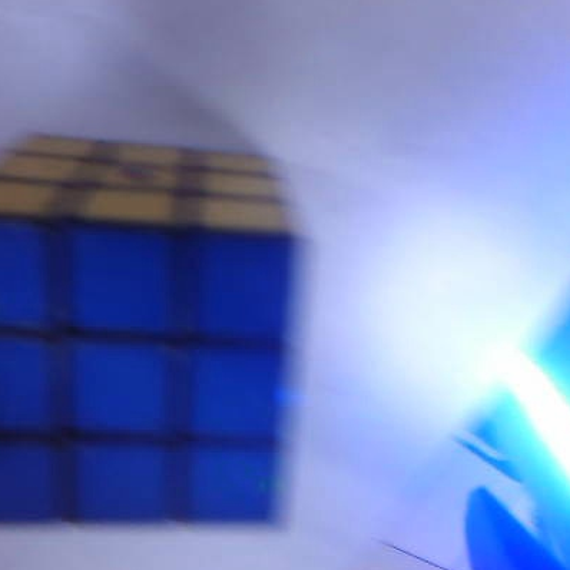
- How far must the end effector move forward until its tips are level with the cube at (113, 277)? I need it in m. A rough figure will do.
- Roughly 0.02 m ahead of the tips.
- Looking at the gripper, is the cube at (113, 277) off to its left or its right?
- It's left for the cube at (113, 277).
